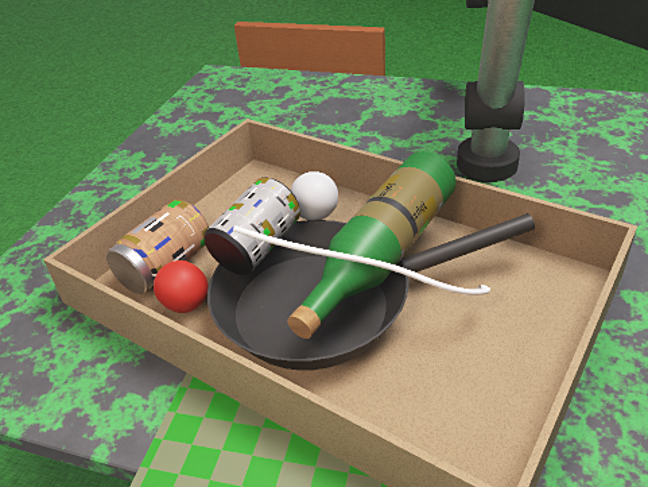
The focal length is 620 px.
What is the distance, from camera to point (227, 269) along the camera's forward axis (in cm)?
76.7

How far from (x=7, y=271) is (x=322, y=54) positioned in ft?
4.74

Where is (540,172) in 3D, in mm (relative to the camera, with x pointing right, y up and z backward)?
(341, 112, -964)

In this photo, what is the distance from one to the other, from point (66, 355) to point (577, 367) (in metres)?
0.57

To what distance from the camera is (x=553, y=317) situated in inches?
28.57

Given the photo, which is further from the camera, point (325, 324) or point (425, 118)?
point (425, 118)

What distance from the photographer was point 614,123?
106.0 cm

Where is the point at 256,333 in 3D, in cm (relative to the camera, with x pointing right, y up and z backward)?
(-8.0, -10.7, -73.5)

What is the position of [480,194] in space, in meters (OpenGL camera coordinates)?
(0.209, 0.065, -0.823)

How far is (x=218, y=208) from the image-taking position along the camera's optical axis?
0.94 m

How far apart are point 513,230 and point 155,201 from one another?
49.4 cm

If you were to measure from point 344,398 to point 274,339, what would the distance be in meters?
0.12

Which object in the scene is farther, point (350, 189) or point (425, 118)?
point (425, 118)

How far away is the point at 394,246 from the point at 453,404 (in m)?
0.18

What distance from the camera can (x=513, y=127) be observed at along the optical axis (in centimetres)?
90.4

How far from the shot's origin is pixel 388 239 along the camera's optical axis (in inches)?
27.24

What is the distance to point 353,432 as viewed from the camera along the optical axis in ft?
1.85

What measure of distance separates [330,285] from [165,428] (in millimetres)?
229

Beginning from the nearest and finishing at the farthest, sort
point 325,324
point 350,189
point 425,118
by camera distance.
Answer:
point 325,324 → point 350,189 → point 425,118

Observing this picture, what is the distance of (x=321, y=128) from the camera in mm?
1120

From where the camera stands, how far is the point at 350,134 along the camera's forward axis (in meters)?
1.10

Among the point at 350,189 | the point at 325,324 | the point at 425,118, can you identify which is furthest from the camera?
the point at 425,118
